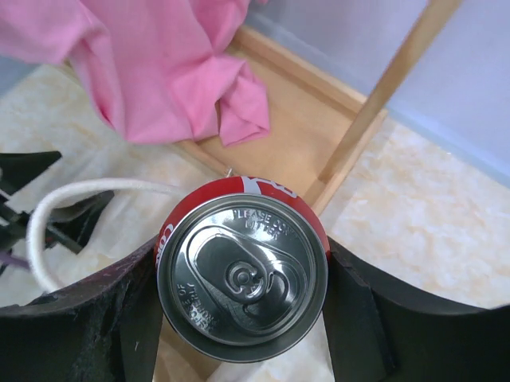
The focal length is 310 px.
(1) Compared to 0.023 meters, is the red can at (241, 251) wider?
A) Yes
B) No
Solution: A
